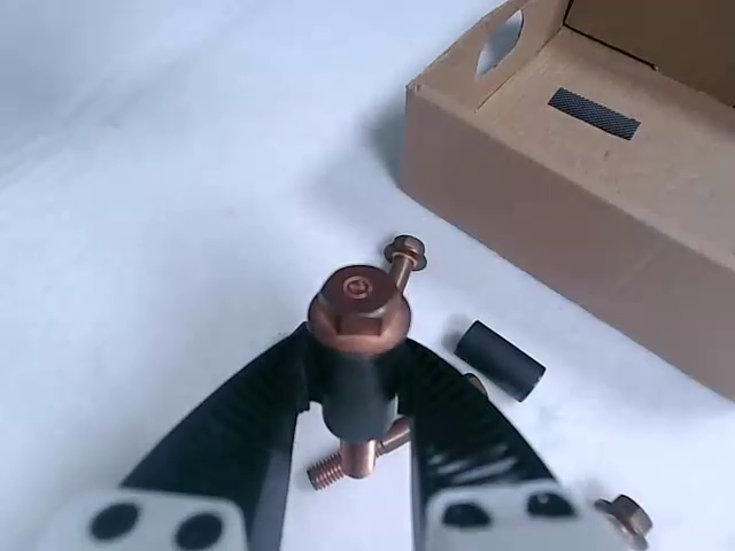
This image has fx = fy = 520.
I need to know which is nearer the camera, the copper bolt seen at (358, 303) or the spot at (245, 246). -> the copper bolt seen at (358, 303)
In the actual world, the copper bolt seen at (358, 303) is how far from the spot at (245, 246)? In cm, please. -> 15.3 centimeters
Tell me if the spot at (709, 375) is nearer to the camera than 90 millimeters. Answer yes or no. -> no
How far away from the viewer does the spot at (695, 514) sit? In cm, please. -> 19.6 centimeters
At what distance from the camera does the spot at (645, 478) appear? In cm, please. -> 20.2 centimeters
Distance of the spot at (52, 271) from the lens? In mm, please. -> 236 millimeters
